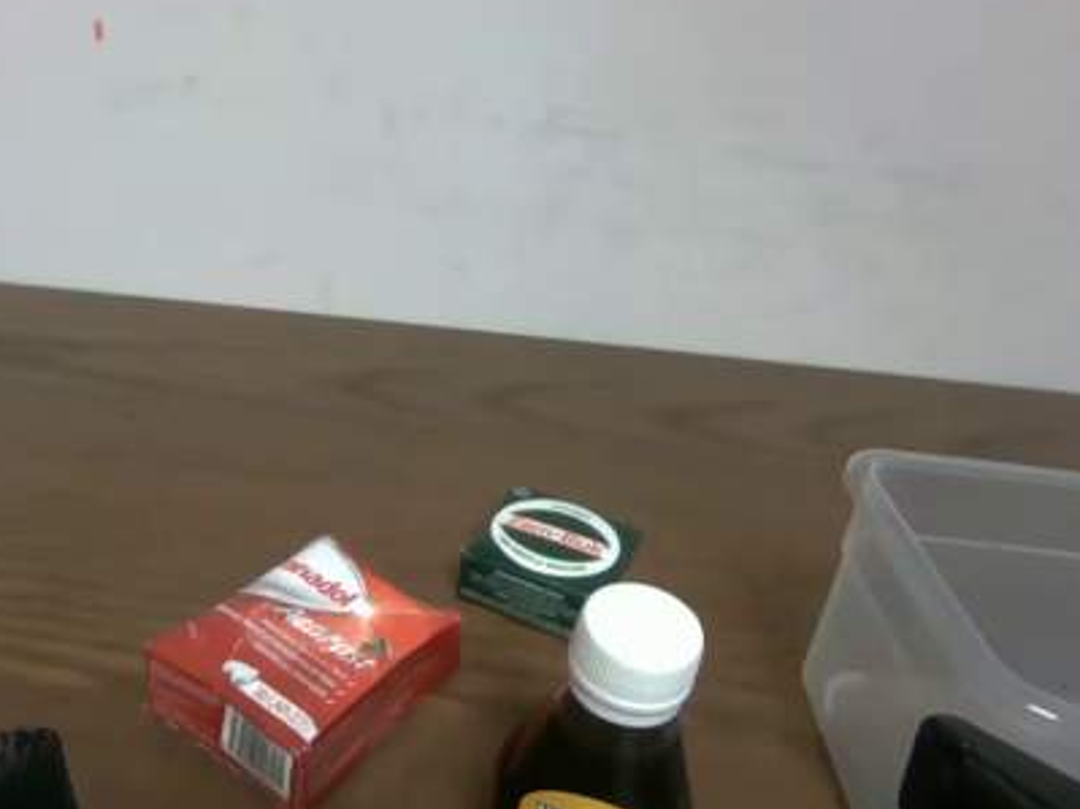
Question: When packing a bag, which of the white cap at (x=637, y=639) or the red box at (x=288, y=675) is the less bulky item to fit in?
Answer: The white cap.

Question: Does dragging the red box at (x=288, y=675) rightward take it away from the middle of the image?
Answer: No.

